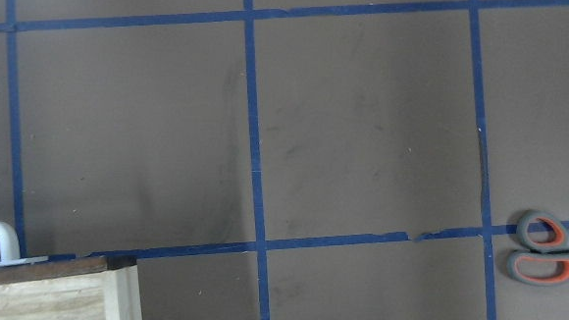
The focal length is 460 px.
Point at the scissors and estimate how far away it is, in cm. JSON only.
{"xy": [552, 251], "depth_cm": 48.2}
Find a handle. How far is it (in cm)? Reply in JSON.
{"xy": [545, 217], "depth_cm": 47.4}
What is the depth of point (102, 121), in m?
0.47
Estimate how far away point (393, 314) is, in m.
0.48
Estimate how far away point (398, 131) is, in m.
0.47
